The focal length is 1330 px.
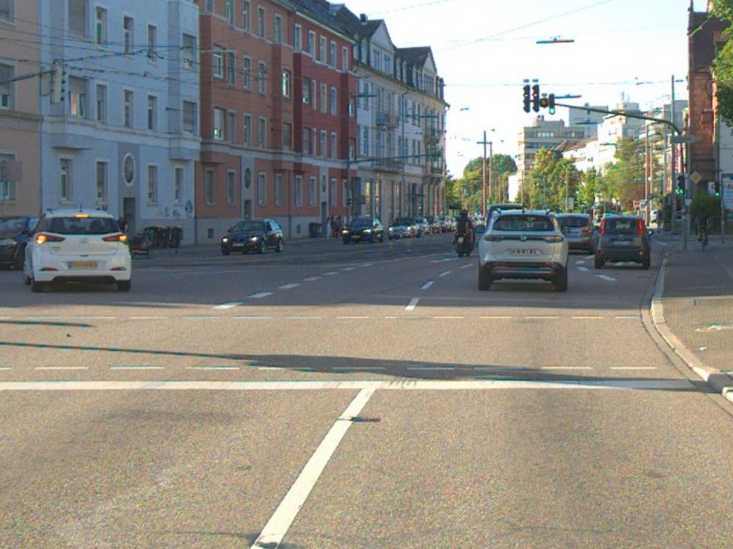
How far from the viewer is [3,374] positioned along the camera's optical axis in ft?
40.8

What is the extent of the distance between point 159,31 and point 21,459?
2459 inches

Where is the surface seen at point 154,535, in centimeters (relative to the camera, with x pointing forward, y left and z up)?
(647, 99, -117)

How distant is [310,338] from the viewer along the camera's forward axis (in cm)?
1579

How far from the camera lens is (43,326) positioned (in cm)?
1713

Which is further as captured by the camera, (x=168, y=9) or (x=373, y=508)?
(x=168, y=9)

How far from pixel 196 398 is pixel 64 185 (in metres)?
50.3

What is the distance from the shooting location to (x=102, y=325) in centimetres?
1725

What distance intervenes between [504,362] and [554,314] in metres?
6.04

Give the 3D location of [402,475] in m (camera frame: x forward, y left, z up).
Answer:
(7.96, -0.22, -1.13)

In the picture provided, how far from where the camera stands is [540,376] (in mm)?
12354

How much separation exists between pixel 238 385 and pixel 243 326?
5.60 meters

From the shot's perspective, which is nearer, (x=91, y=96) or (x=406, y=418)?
(x=406, y=418)

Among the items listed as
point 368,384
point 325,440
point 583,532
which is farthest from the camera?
point 368,384

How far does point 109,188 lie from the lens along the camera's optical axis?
63.2 meters

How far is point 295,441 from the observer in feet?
29.2

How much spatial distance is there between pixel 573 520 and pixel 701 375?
6313 mm

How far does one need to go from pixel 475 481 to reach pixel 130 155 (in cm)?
5928

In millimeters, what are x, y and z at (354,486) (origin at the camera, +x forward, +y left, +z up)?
(7577, 62, -1135)

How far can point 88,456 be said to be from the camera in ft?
27.5

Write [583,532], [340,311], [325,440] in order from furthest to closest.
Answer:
[340,311] → [325,440] → [583,532]

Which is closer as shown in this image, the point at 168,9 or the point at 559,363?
the point at 559,363

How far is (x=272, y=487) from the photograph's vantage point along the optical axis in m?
7.49
